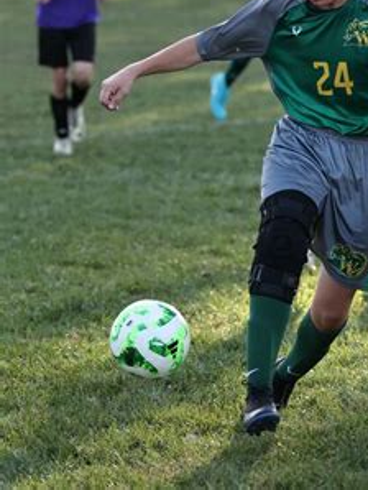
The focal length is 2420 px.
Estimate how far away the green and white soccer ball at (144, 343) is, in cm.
837.5
